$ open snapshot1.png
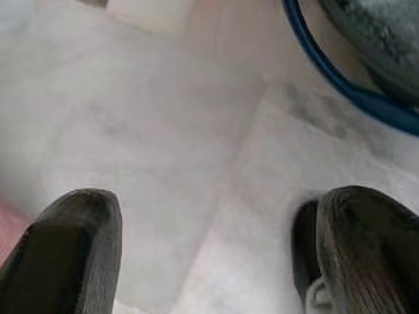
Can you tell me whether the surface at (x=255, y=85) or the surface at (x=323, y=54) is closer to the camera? the surface at (x=323, y=54)
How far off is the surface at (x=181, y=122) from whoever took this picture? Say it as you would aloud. six hundred seventy-one millimetres
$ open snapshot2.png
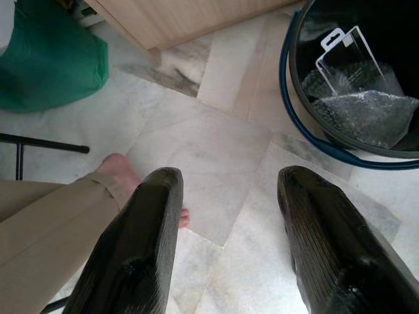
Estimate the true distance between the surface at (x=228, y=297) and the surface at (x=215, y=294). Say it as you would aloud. thirty-two millimetres
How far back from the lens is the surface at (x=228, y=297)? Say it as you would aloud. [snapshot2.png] six hundred sixteen millimetres
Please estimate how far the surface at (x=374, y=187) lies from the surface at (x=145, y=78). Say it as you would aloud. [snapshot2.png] six hundred seventy-two millimetres
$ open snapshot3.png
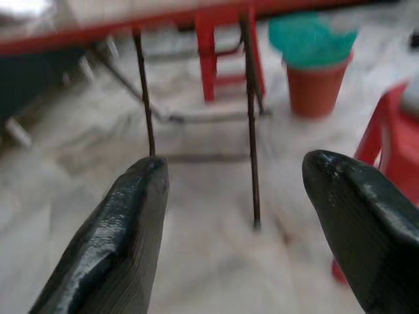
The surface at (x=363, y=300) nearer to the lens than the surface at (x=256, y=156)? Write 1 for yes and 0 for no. 1
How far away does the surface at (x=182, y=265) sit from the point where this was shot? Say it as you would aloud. eight hundred ninety-seven millimetres
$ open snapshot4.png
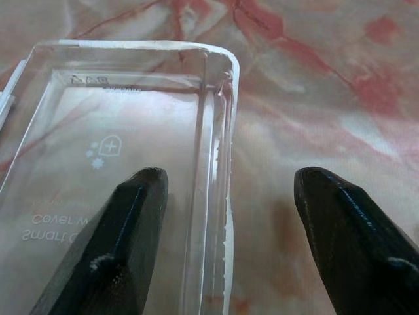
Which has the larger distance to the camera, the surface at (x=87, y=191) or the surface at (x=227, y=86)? the surface at (x=227, y=86)
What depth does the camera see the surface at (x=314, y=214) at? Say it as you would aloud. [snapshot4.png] eighty-eight millimetres
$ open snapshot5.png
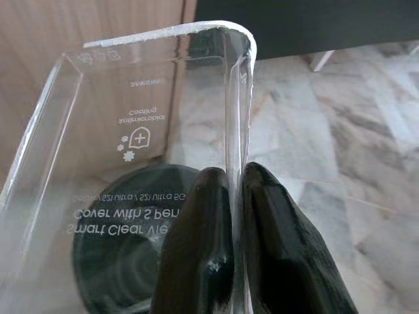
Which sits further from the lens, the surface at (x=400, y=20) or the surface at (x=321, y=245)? the surface at (x=400, y=20)
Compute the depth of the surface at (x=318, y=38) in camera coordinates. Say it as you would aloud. eight hundred thirty-six millimetres
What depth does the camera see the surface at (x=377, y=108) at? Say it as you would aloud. one thousand two hundred six millimetres
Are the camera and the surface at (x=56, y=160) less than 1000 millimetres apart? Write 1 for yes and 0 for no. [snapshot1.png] 1
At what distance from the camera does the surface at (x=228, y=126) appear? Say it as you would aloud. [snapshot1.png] six hundred sixty millimetres
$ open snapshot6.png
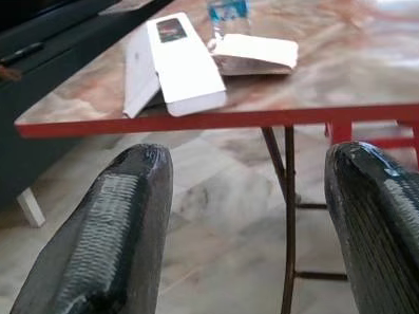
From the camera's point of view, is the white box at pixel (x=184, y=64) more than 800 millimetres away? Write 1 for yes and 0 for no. 0
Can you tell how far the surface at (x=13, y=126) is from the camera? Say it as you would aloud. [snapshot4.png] one hundred thirty-four millimetres
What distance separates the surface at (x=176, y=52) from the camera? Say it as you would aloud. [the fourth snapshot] one hundred forty-five millimetres
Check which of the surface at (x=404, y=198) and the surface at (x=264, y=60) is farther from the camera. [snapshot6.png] the surface at (x=264, y=60)
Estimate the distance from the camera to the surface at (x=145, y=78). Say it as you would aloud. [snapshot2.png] eight hundred four millimetres
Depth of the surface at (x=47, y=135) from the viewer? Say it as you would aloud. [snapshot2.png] eight hundred seventy-nine millimetres
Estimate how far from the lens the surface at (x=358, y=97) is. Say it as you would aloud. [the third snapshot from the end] one hundred forty-four millimetres
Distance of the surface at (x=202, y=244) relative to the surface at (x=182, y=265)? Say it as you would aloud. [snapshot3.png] ninety-four millimetres
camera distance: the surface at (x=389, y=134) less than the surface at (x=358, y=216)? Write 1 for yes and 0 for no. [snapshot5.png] 0
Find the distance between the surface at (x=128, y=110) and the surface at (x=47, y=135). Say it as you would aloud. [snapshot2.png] three hundred ten millimetres
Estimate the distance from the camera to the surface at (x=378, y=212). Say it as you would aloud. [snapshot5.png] nine hundred thirty-six millimetres
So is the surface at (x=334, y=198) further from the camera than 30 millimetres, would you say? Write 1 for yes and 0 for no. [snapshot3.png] 1
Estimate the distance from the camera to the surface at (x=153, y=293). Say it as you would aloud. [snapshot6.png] seventy-eight millimetres
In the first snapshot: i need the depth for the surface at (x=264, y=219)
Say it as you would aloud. six hundred thirty-six millimetres
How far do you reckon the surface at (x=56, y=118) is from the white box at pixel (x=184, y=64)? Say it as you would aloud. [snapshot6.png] one hundred sixty-four millimetres
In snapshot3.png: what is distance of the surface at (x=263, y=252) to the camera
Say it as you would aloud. eight hundred eighty millimetres
